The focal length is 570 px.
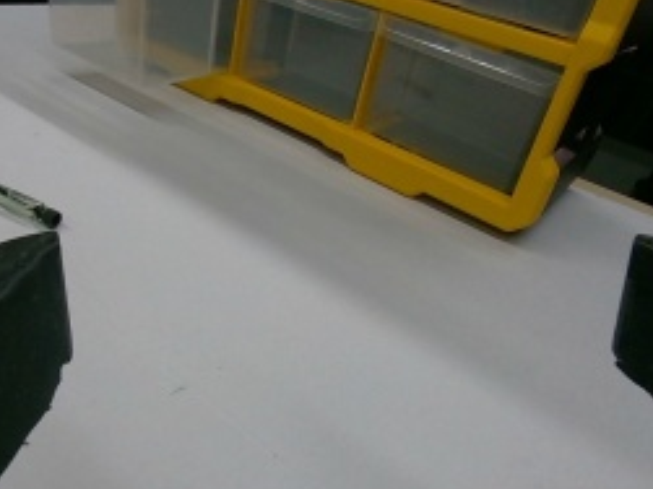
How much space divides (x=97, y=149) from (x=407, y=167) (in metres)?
0.197

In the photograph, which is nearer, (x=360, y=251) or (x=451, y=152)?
(x=360, y=251)

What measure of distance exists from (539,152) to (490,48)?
0.215 ft

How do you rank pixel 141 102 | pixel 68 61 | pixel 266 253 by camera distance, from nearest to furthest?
pixel 266 253 → pixel 141 102 → pixel 68 61

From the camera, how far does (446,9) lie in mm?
327

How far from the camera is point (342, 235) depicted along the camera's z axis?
31.9 cm

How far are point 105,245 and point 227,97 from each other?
0.213m

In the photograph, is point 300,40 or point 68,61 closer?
point 300,40

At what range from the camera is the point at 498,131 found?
344 millimetres

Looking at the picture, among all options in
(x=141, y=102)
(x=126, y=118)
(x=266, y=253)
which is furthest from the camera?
(x=141, y=102)

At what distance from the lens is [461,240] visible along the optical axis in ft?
1.131

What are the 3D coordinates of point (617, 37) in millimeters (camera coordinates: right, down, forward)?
(147, -105, 289)

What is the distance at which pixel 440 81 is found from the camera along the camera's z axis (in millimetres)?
352

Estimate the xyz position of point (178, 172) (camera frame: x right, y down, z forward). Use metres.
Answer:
(-0.091, -0.044, 0.340)

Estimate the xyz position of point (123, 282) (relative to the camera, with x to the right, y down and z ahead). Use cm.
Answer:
(-8.9, 1.6, 24.3)

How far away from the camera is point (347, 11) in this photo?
362 millimetres

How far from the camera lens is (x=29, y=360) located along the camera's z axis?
73mm

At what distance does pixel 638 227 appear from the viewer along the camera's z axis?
424 mm

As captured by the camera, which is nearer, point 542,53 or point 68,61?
point 542,53

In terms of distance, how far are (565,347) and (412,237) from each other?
100mm

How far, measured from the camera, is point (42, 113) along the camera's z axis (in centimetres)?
37.4

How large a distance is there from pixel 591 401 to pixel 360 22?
25.2 cm

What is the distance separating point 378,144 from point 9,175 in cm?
22.5
